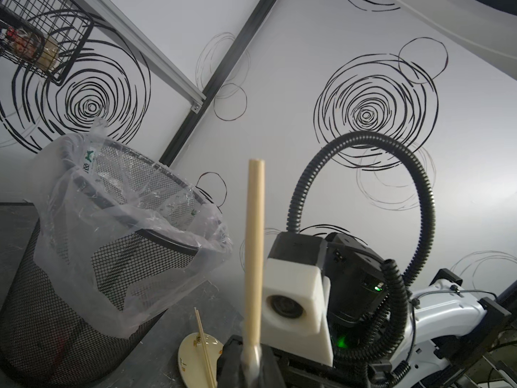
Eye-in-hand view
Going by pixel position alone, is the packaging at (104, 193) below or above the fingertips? above
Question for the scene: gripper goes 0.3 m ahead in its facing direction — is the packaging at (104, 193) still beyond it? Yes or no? no
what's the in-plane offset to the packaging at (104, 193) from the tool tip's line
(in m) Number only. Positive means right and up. [-0.135, +0.004]
